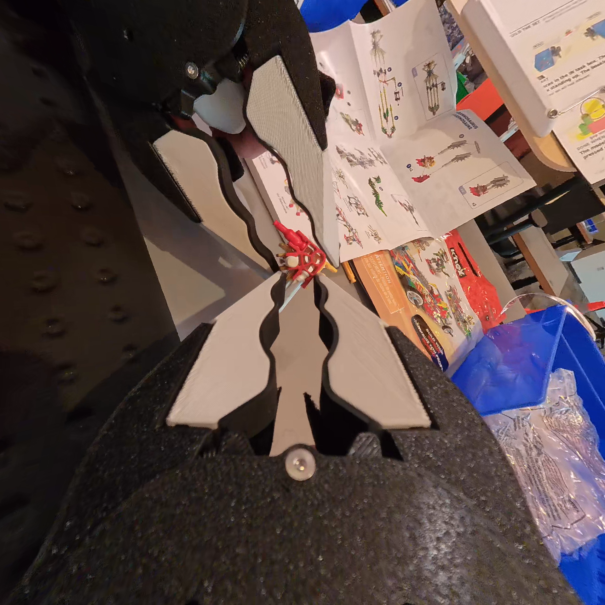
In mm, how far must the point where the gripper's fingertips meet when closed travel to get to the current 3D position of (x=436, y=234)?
333

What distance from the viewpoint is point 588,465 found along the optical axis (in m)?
0.264

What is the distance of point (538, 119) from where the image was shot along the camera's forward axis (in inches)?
12.80

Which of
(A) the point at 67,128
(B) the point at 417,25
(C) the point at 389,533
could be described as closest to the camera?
(C) the point at 389,533

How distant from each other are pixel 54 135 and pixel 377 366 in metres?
0.207

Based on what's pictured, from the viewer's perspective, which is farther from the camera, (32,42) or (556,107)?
(556,107)

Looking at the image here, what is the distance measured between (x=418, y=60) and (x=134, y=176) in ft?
1.602

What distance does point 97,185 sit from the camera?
0.146 metres

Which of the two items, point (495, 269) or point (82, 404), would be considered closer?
point (82, 404)

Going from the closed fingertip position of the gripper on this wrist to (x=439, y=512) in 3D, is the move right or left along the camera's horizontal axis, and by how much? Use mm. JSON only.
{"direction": "right", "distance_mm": 24}

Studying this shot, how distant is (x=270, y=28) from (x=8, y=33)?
0.557 ft

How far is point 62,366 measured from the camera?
11.1 cm

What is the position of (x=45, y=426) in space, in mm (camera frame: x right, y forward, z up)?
(-103, 102, -50)

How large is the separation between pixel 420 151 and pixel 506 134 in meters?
0.114

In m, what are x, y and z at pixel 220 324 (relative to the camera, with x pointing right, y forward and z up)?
(-0.031, 0.095, -0.008)

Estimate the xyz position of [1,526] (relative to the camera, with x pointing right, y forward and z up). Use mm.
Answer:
(-105, 89, -78)

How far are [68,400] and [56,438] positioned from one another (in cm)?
1.5

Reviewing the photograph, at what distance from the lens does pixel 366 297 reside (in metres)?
0.273

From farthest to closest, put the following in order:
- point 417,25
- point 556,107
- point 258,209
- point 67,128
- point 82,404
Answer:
1. point 417,25
2. point 556,107
3. point 258,209
4. point 67,128
5. point 82,404

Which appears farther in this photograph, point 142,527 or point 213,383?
point 213,383

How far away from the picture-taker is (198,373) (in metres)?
0.075

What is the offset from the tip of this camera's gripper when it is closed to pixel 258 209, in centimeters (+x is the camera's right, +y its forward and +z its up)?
(-4.0, 8.0, 7.0)

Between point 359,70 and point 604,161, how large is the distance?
36.1 cm

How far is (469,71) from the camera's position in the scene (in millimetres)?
1510

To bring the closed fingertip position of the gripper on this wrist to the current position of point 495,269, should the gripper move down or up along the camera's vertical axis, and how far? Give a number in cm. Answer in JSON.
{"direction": "up", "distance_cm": 5.6}

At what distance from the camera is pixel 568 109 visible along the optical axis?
32.6 centimetres

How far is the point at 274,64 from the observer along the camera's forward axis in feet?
0.353
